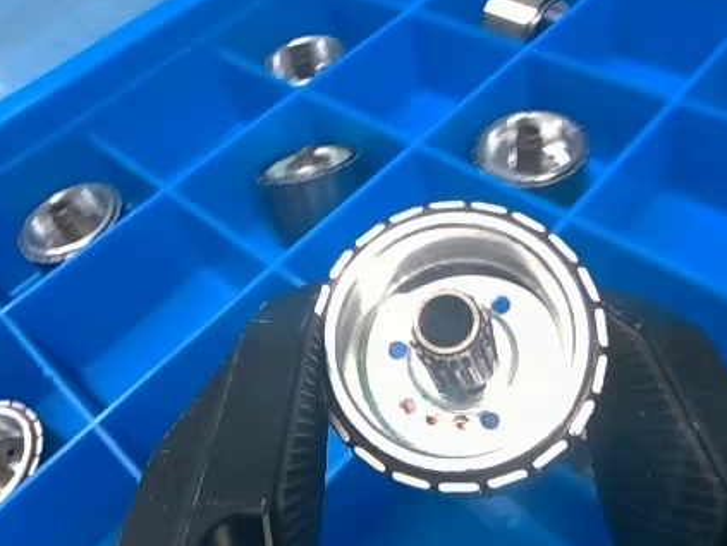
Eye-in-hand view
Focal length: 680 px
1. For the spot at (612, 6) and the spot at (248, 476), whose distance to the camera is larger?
spot at (612, 6)
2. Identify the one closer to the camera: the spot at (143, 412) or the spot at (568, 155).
spot at (143, 412)
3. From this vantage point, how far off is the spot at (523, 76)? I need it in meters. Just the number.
0.218
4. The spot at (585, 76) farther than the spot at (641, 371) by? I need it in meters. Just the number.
0.129
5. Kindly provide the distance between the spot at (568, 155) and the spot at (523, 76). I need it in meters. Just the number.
0.034
